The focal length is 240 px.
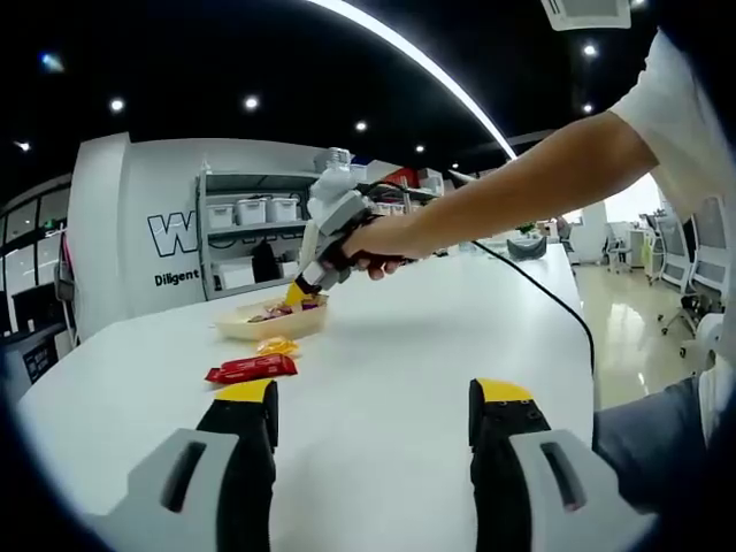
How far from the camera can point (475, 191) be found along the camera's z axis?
241 millimetres

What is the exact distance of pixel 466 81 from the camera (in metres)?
2.248

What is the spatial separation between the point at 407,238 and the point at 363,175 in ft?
10.298

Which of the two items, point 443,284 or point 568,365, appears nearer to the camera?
point 568,365

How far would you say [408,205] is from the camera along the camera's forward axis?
3670mm

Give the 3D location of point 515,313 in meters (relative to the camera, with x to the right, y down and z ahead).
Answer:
(0.197, 0.051, 0.294)

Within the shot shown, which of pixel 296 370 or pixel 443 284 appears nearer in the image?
pixel 296 370

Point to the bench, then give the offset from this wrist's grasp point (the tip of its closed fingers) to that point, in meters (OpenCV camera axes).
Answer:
(415, 345), offset (0.049, 0.025, 0.132)

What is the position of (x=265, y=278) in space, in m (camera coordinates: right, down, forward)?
(-1.169, 0.026, 2.446)

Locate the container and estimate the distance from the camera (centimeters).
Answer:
[273, 324], 31.0 centimeters

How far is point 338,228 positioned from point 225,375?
21.2 cm

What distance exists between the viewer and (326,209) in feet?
0.970

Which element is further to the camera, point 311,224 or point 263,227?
point 263,227

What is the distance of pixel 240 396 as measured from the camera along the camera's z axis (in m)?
0.085

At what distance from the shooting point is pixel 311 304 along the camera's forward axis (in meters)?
0.366

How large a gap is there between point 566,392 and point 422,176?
4871mm

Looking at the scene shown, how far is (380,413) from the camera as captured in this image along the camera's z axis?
5.81 inches

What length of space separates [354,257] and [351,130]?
12.538 feet

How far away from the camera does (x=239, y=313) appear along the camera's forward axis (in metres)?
0.433
